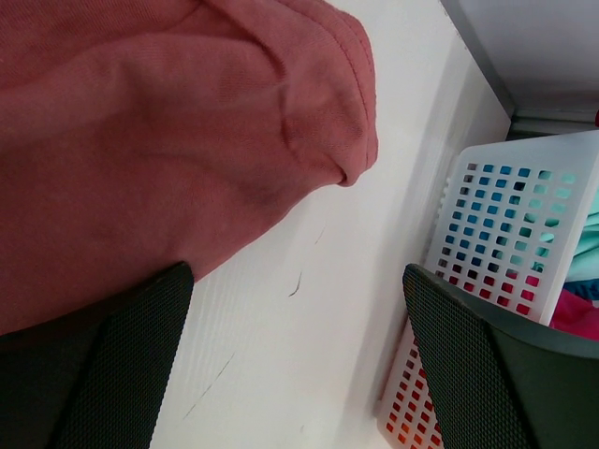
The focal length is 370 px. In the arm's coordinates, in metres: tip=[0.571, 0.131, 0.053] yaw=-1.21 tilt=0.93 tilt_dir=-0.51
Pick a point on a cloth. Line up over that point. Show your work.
Cloth: at (169, 125)
Spot straight below the gripper: (240, 244)
Offset right in the image ≈ -0.039 m
Offset up in the image ≈ 0.058 m
Image right, in the arm's axes = (cos(yaw), sin(yaw)) = (cos(-1.21), sin(-1.21)) = (0.353, -0.936)
Image up, in the arm's axes = (-sin(yaw), cos(yaw)) = (0.936, 0.353)
Move = offset right * image right + offset up * image up = -0.039 * (0.353, -0.936) + 0.058 * (0.936, 0.353) = (0.041, 0.057) m
New position = tip + move = (0.571, 0.131) + (0.041, 0.057) = (0.612, 0.188) m
Distance to move = sqrt(0.041^2 + 0.057^2) = 0.070 m
Lined up before moving (within 0.02 m)? 0.070 >= 0.02, so no
